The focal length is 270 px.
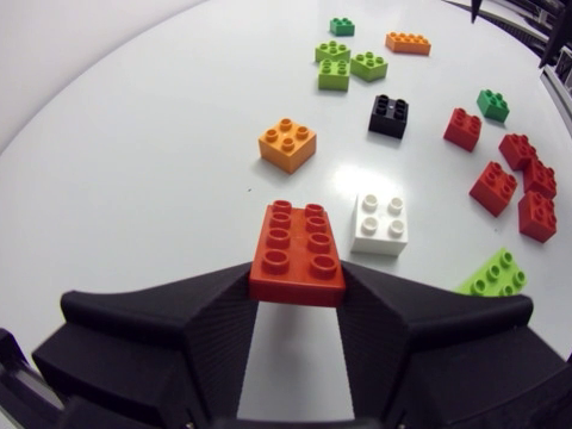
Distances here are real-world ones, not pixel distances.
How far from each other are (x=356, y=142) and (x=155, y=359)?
0.688 ft

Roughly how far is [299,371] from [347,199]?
11.4cm

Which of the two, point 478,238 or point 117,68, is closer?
point 478,238

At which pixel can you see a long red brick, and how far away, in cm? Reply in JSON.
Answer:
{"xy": [298, 248], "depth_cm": 10.7}

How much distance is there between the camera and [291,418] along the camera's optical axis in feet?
0.368

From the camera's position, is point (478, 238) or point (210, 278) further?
point (478, 238)

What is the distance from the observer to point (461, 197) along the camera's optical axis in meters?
0.176

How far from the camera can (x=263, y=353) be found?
0.133 meters

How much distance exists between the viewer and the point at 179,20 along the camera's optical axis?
475mm

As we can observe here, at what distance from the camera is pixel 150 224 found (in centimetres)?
18.1

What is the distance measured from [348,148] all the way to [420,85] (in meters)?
0.151

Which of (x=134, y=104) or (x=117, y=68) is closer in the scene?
(x=134, y=104)

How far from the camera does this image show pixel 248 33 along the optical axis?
0.365 metres

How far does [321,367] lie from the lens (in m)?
0.127

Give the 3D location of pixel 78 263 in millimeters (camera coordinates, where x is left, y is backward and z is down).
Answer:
(163, -164, 42)

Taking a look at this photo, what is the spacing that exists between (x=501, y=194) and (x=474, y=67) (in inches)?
11.55

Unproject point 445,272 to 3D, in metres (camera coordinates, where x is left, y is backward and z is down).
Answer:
(-0.100, -0.148, 0.038)

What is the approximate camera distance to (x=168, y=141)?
0.748ft
